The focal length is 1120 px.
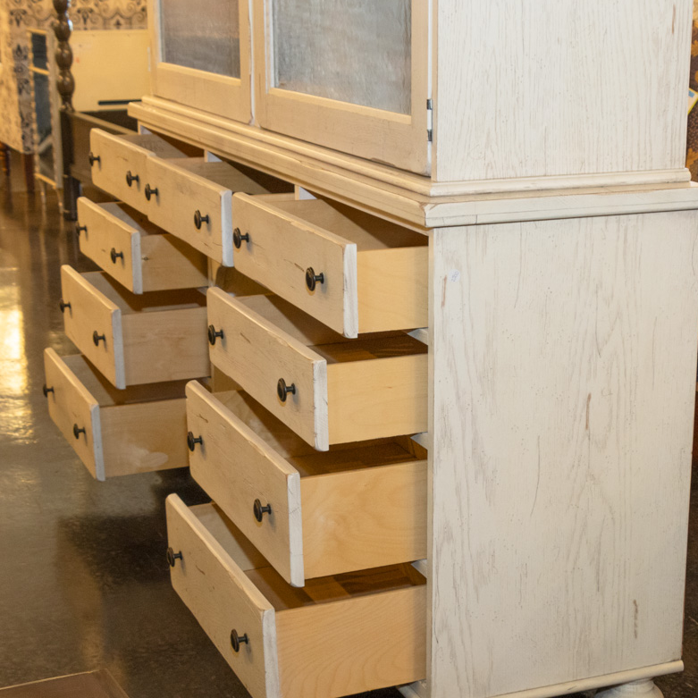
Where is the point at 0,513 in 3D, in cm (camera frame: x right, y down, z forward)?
(-75, 35, 239)

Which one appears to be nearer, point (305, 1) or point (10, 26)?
point (305, 1)

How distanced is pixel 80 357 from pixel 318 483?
135 centimetres

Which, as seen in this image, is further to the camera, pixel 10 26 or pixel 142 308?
pixel 10 26

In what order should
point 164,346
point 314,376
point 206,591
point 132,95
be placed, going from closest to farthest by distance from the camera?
point 314,376
point 206,591
point 164,346
point 132,95

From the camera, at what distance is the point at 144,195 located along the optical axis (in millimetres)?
2180

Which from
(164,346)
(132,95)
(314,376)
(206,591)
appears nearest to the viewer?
(314,376)

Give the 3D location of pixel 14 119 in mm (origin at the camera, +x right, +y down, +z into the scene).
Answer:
(-1934, -1328, 6533)

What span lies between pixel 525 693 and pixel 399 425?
1.41 ft

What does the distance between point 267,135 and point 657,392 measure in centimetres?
73

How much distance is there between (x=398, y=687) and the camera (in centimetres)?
154

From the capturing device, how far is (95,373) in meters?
2.57

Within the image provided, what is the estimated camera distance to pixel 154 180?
210 cm

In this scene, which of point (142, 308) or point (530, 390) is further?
point (142, 308)

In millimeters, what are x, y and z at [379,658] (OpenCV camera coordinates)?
(40, 406, 1455)

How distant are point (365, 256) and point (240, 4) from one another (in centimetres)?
68

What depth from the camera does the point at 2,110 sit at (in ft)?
22.5

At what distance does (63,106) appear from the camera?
5.54 metres

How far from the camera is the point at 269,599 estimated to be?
165 centimetres

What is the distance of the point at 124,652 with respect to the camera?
6.04ft

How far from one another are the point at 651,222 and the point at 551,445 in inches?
12.4

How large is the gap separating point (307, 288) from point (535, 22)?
0.42 m

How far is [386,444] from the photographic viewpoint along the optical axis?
67.2 inches
